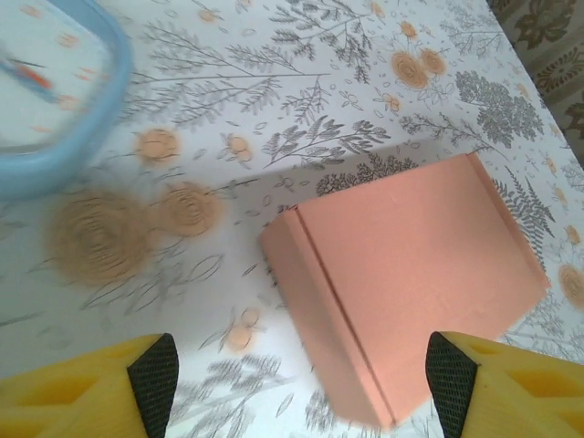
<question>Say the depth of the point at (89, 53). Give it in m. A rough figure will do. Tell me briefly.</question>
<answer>0.15m.</answer>
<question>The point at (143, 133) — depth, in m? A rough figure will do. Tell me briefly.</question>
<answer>Somewhere near 0.19m.</answer>
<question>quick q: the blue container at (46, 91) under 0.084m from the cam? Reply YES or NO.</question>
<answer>NO</answer>
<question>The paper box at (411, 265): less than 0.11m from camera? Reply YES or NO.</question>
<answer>NO</answer>
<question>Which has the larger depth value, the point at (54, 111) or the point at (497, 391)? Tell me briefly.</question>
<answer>Looks like the point at (54, 111).</answer>
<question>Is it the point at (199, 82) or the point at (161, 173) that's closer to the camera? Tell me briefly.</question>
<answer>The point at (161, 173) is closer.</answer>
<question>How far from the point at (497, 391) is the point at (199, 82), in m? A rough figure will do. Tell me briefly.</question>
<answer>It comes to 0.21m.</answer>
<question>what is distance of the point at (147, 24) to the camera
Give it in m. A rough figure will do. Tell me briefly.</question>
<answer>It's roughly 0.21m from the lens.</answer>
